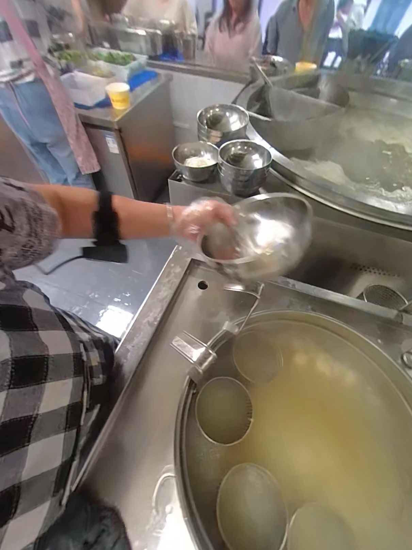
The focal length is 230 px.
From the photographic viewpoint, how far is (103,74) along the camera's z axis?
118.7 cm

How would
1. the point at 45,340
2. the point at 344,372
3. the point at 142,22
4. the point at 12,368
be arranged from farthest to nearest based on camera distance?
the point at 142,22, the point at 344,372, the point at 45,340, the point at 12,368

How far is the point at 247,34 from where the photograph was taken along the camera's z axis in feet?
6.04

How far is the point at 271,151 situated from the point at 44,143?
3.484ft

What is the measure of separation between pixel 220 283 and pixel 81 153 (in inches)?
42.43

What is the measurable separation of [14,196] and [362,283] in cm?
103.6

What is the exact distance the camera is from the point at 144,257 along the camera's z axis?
1607 mm

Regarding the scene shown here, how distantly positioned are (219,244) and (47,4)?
1122 mm

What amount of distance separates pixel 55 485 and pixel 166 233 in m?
0.34

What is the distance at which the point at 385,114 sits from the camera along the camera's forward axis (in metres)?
1.17

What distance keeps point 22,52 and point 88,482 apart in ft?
4.36

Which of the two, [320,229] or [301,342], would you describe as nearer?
[301,342]

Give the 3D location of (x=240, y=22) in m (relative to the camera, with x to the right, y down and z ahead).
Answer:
(0.270, -1.957, 1.759)

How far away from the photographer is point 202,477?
18.56 inches

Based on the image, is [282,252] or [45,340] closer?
[45,340]

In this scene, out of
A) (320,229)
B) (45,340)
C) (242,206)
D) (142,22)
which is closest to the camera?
(45,340)

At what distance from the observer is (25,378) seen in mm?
185

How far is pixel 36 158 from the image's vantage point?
1.19 m

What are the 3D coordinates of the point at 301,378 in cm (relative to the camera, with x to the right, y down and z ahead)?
(26.5, 28.5, 62.7)

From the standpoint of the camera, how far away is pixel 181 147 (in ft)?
2.42

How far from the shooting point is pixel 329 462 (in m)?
0.50

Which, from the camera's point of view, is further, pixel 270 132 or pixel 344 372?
pixel 270 132

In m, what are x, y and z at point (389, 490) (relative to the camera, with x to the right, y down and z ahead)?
(0.366, 0.432, 0.454)
